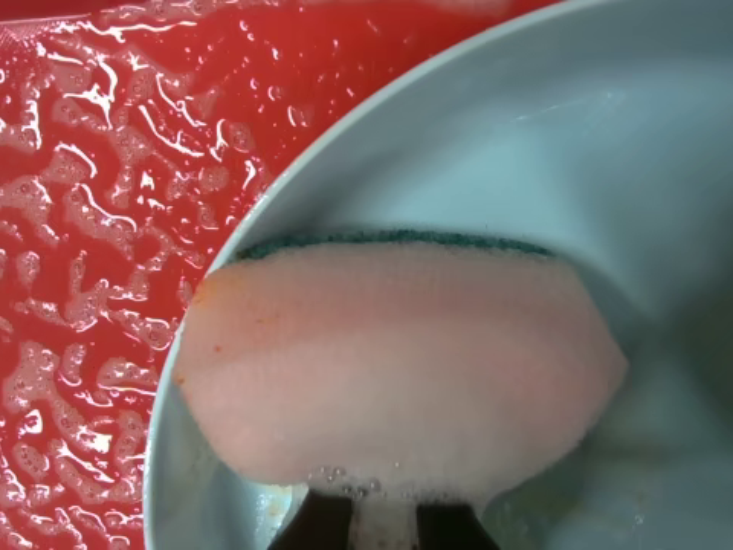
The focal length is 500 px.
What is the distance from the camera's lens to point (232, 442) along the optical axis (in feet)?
0.268

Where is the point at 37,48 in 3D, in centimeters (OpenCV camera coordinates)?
(-5.9, -4.1, 9.1)

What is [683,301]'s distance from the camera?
0.290ft

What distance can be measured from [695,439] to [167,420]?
0.102 metres

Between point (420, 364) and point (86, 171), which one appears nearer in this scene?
point (420, 364)

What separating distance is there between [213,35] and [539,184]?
6.3 cm

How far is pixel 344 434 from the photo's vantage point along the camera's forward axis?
2.95 inches

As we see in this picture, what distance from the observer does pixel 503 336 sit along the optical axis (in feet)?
0.254

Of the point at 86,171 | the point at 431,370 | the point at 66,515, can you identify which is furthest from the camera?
the point at 66,515

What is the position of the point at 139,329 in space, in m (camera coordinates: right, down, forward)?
(-0.046, 0.011, 0.103)

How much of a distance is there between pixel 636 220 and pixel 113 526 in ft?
0.426

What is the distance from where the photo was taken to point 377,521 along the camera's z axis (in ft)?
0.228

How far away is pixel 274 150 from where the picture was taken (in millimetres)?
92

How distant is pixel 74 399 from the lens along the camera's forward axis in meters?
0.109

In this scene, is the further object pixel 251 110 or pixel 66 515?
pixel 66 515

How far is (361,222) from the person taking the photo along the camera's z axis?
0.090m

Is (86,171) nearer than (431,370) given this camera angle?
No

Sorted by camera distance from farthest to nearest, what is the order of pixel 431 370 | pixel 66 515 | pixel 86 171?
1. pixel 66 515
2. pixel 86 171
3. pixel 431 370

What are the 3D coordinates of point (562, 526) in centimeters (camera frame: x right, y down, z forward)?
(4.0, 5.2, 9.9)

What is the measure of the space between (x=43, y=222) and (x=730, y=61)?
0.126 m

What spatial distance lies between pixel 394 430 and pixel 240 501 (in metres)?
0.047

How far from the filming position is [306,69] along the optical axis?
88 millimetres
